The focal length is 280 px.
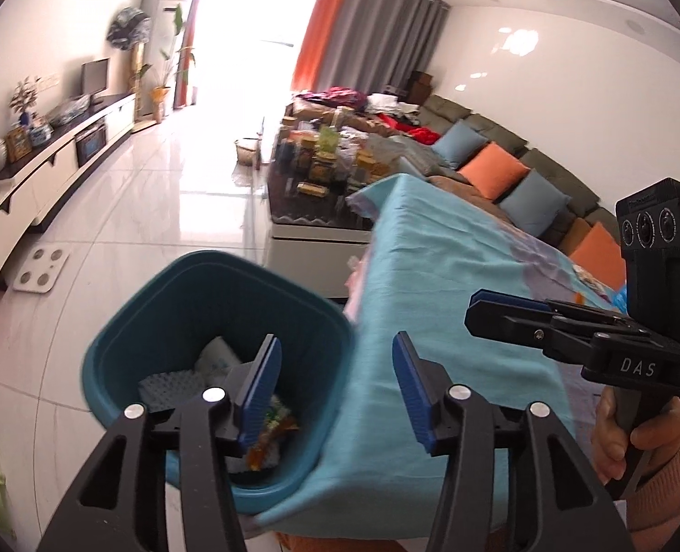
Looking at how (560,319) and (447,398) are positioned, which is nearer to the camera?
(447,398)

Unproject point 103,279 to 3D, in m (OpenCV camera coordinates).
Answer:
(-0.987, 0.023, 0.879)

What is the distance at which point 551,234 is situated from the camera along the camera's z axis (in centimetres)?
140.6

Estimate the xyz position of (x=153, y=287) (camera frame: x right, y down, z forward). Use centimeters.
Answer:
(-16.7, 1.2, 21.5)

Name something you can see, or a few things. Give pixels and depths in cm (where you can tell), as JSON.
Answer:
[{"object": "scale", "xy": [40, 270]}, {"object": "low table", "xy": [314, 210], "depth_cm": 90.0}, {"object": "teal cloth", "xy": [448, 319], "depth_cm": 20.9}, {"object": "pale wrapper", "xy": [216, 361], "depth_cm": 30.1}, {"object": "teal bin", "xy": [149, 319], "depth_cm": 21.3}]

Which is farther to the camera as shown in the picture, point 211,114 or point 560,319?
point 211,114

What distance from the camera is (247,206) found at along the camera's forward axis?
153.8 centimetres

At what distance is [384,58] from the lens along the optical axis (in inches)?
112.47

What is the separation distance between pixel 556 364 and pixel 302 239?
0.739 m

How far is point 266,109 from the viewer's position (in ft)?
9.652

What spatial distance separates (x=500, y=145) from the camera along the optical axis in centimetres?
183.8

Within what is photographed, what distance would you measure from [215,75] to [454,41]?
3220 mm

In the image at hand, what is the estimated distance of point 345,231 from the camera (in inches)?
34.30

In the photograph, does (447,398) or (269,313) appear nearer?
(447,398)

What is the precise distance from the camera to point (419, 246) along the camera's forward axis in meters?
0.277

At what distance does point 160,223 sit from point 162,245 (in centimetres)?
18.3

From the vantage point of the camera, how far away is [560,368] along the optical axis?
0.211 meters

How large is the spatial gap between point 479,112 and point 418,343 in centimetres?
306.5
